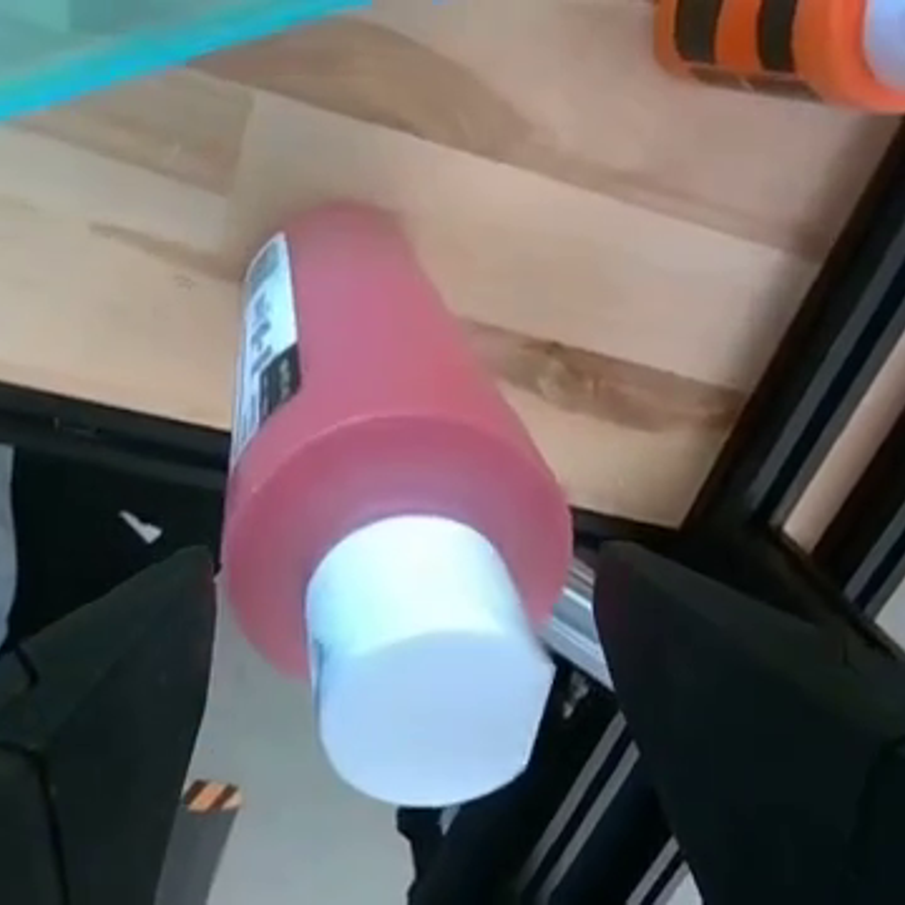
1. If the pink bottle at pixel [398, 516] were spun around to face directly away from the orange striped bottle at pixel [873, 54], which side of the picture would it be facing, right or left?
Left.
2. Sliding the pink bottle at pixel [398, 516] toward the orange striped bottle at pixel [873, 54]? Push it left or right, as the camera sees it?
Right.
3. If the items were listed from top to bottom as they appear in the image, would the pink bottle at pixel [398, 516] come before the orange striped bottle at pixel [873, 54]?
No.
